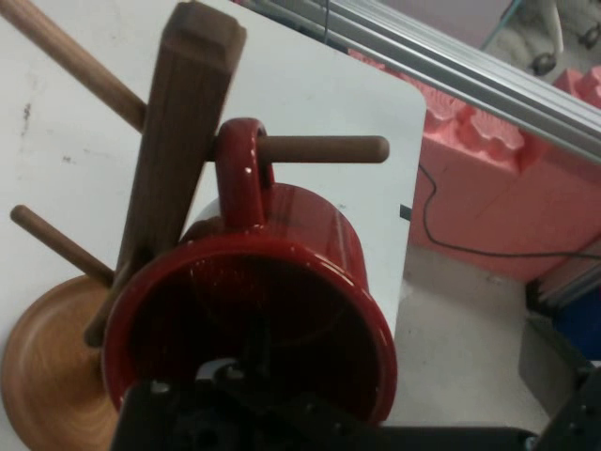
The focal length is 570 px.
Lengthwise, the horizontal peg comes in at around 4.4 centimetres.
